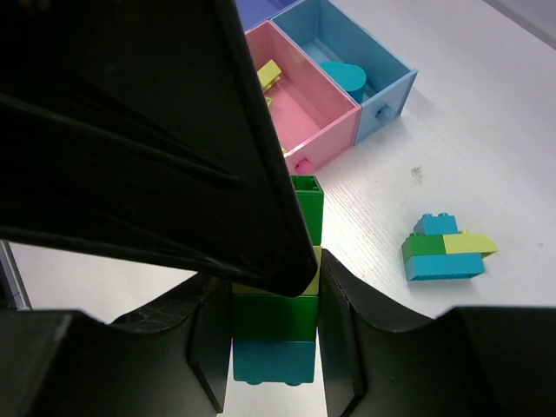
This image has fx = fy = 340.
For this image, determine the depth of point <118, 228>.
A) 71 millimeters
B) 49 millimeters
A)
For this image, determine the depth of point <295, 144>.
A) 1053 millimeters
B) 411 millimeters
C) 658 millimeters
B)
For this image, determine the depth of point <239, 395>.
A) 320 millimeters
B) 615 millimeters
A)
